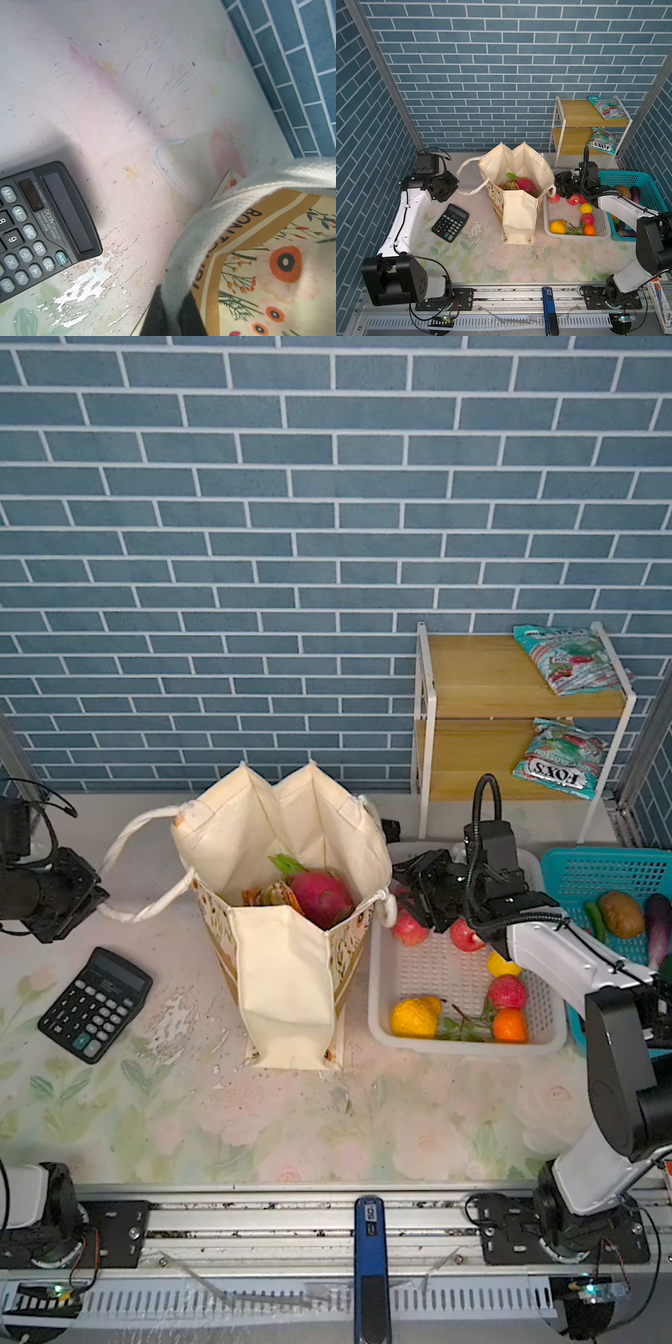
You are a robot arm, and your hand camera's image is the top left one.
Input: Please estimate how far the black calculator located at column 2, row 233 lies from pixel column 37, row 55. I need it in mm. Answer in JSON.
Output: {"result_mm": 190}
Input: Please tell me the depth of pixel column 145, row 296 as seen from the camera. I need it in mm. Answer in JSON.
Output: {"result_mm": 318}
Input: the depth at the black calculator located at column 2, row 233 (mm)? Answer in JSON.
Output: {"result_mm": 201}
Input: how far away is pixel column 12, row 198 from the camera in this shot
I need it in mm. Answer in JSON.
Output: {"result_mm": 201}
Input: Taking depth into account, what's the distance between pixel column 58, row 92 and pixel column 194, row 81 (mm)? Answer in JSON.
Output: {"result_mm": 221}
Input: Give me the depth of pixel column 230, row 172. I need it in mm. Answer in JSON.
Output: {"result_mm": 416}
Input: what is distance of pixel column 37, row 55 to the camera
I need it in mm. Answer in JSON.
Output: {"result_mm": 230}
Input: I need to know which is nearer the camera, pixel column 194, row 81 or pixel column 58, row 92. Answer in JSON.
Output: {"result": "pixel column 58, row 92"}
